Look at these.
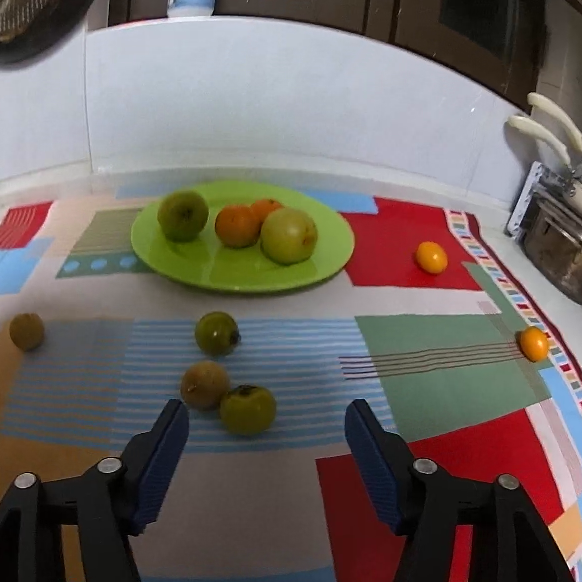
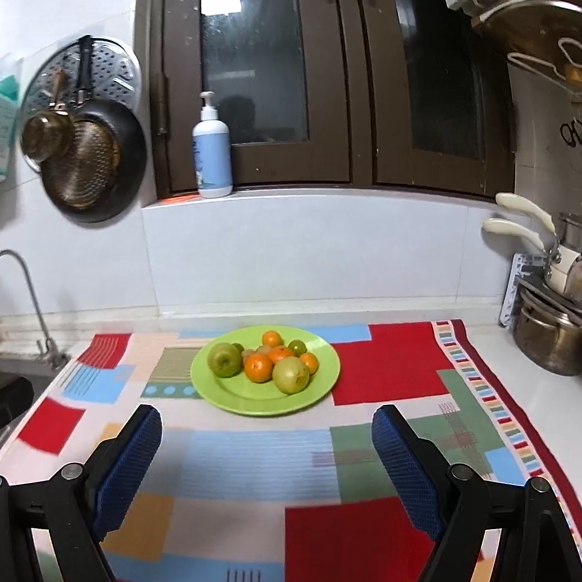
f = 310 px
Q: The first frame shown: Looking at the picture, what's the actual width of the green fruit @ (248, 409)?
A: 30 mm
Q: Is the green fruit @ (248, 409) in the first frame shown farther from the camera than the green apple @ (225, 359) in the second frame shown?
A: no
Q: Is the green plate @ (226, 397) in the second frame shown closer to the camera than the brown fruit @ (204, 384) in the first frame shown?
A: no
